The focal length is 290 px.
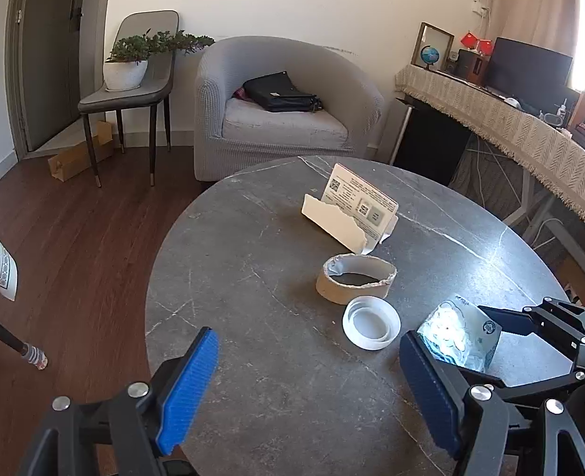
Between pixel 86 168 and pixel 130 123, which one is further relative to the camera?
pixel 130 123

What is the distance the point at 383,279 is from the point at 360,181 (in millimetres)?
91

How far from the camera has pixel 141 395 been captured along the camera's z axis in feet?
0.222

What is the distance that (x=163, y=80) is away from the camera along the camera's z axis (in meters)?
1.161

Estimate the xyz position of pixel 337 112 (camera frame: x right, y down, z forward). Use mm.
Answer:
(187, -534, 1139)

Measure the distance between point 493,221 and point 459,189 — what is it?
1.452m

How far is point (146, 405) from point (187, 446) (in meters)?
0.077

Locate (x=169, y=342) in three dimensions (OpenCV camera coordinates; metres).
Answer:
(-0.078, 0.063, 0.161)

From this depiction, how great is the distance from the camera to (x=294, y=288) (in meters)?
0.212

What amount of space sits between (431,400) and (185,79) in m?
1.659

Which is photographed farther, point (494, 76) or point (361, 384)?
point (494, 76)

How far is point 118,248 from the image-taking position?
2.945 feet

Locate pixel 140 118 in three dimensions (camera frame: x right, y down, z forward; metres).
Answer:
(-0.892, -0.711, 1.428)

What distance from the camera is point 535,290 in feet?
0.838

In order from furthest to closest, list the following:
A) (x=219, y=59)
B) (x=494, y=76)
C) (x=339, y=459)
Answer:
(x=494, y=76), (x=219, y=59), (x=339, y=459)

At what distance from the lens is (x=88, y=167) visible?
1.287 meters

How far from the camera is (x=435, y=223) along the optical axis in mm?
323

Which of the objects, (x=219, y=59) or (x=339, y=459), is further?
(x=219, y=59)

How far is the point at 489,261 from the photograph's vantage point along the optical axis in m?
0.283

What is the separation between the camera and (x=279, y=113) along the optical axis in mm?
1088

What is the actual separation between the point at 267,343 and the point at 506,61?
6.097ft

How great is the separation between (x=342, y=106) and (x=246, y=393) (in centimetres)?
116.9

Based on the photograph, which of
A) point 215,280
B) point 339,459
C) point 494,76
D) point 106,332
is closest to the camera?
point 339,459
